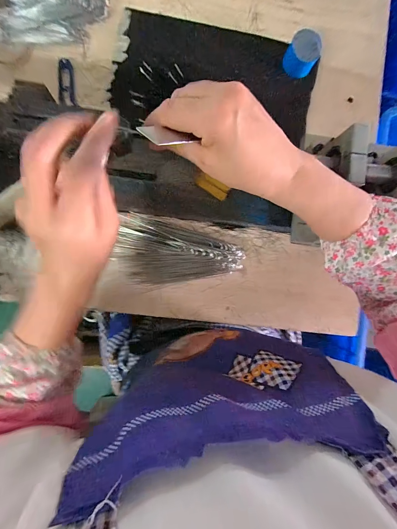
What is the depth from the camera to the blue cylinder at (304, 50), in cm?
40.2
